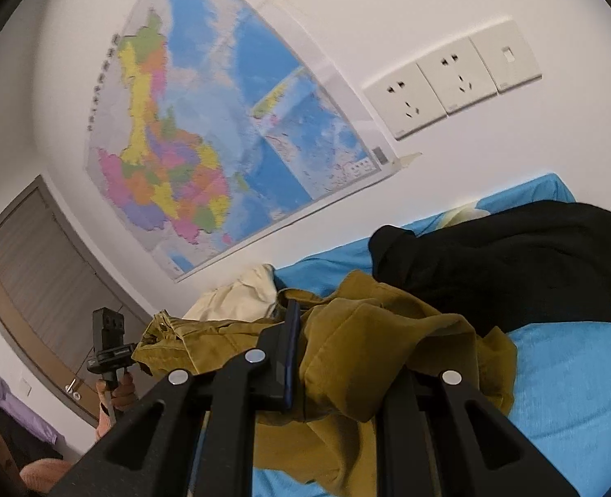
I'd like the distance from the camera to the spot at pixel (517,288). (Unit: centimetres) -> Approx. 19.6 cm
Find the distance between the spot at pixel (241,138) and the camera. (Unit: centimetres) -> Approx. 40.8 cm
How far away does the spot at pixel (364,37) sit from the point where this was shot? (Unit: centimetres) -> Approx. 23.7 cm
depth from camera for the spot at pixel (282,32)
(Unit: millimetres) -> Approx. 260 mm
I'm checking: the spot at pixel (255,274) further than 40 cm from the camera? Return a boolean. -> True
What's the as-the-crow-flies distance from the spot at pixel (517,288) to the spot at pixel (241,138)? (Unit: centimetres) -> Approx. 46.5 cm
